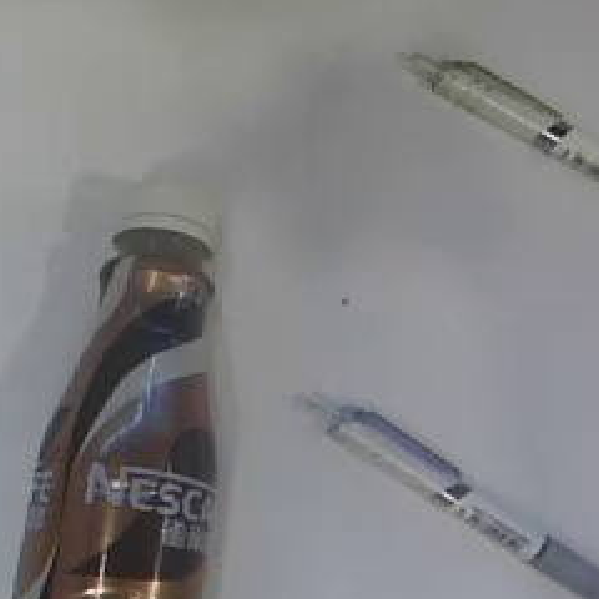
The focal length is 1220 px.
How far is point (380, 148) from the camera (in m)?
0.441
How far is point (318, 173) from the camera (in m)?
0.436
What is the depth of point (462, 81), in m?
0.441
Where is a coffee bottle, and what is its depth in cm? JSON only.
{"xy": [128, 507], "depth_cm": 35.6}
